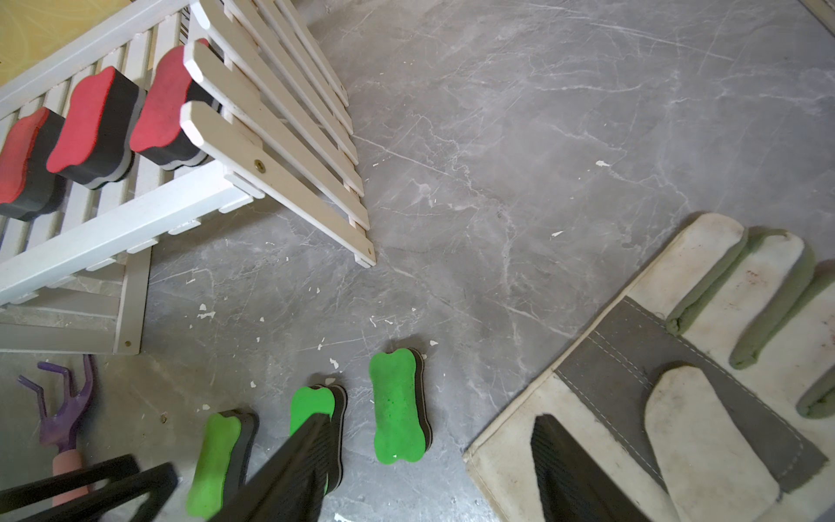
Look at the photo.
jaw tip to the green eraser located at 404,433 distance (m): 0.13
